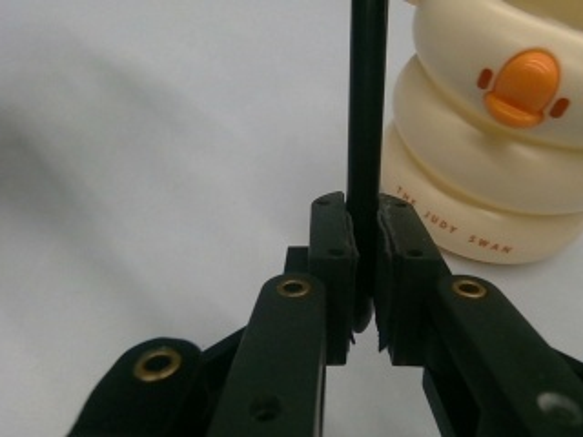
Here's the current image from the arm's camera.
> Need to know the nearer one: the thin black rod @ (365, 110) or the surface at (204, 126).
The thin black rod @ (365, 110)
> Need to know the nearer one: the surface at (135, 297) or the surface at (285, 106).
The surface at (135, 297)
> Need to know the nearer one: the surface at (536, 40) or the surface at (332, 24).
The surface at (536, 40)
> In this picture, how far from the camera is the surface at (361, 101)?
About 0.071 meters
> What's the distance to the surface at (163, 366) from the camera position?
About 0.058 meters
